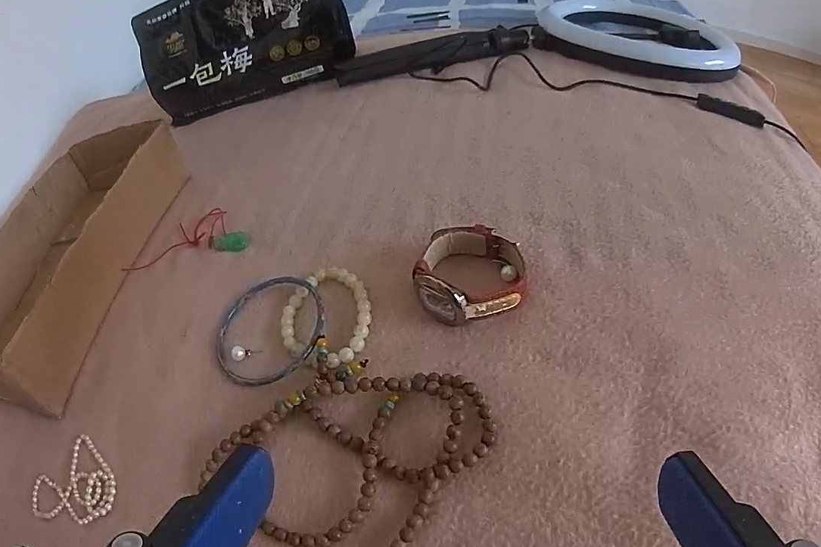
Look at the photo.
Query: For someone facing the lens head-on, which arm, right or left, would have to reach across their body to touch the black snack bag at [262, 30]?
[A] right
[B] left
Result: B
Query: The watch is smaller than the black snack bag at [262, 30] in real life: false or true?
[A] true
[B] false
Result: A
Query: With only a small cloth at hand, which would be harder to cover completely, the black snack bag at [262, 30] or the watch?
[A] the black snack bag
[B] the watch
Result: A
